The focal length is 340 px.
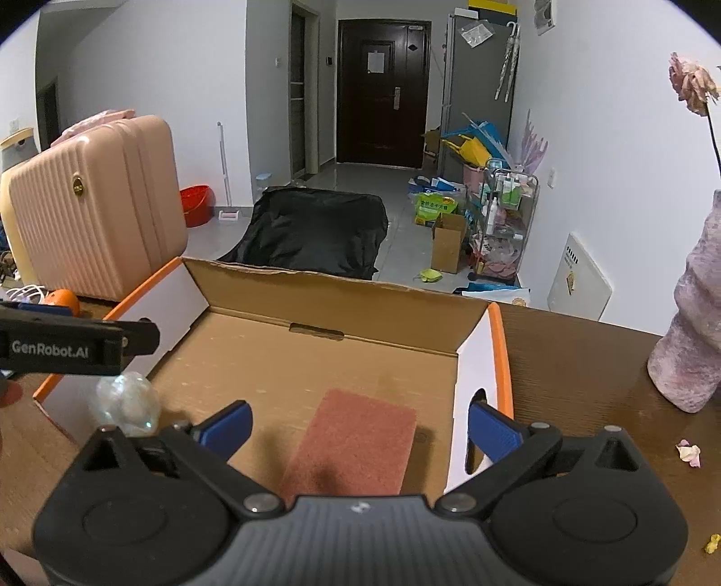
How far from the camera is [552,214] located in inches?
51.67

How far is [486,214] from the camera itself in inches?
68.71

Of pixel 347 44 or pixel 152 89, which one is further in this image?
pixel 347 44

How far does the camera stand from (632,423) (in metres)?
0.247

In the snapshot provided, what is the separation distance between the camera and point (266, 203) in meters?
1.125

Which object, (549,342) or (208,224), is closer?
(549,342)

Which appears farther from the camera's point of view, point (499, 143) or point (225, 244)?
point (225, 244)

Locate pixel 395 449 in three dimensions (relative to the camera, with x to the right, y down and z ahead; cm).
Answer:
(2.2, 8.0, 20.6)

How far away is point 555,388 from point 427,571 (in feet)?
1.013

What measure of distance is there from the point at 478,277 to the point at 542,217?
562 mm

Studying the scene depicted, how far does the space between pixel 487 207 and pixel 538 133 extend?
557 mm

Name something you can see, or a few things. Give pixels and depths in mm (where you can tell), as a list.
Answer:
- reddish-brown scouring sponge [356,444]: 209 mm
- pink vase [691,334]

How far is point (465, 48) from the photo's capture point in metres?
1.814

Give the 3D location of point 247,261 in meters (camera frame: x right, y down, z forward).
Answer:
(-0.398, -0.224, 1.111)

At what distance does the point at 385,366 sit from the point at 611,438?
0.799 ft

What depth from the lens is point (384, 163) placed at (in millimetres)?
4234

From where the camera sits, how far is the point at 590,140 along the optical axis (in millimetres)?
888

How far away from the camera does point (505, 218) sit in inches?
64.71
